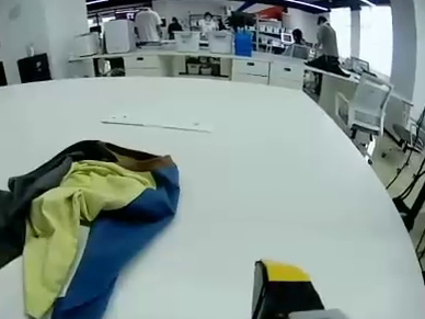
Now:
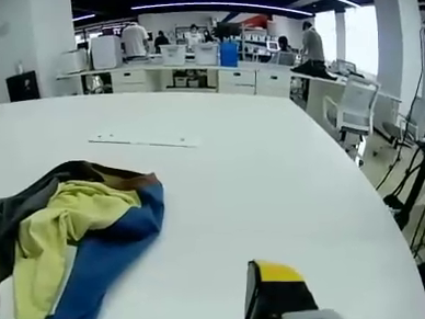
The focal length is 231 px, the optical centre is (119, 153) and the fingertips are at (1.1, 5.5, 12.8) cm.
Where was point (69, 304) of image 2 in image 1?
[80, 286]
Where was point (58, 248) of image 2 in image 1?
[71, 228]
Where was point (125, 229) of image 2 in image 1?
[139, 210]
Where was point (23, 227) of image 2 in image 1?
[35, 205]
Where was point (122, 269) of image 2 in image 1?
[135, 251]
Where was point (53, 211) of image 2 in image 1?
[66, 189]
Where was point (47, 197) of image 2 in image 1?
[60, 176]
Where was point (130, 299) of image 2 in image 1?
[144, 282]
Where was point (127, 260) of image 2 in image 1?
[141, 242]
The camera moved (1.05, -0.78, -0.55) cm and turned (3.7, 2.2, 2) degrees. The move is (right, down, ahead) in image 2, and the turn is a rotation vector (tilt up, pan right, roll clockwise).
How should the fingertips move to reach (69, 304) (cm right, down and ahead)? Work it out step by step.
Same point in image 1: (80, 286)
Lens distortion: too large to triangulate
Estimated depth ~ 20.1 cm
Right of the camera ~ -5.2 cm
Down from the camera ~ 15.7 cm
From the fingertips = (right, down, depth) - fingertips = (-5.2, 15.7, 20.1) - (1.1, 5.5, 12.8) = (-6.3, 10.2, 7.3) cm
Would the fingertips close on that exact spot? no
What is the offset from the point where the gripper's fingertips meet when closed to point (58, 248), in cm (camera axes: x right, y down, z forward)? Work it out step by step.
Same point in image 1: (71, 228)
Lens distortion: too large to triangulate
Estimated depth ~ 27.6 cm
Right of the camera ~ -7.9 cm
Down from the camera ~ 12.3 cm
From the fingertips = (right, down, depth) - fingertips = (-7.9, 12.3, 27.6) - (1.1, 5.5, 12.8) = (-9.0, 6.8, 14.8) cm
Would the fingertips close on that exact spot? no
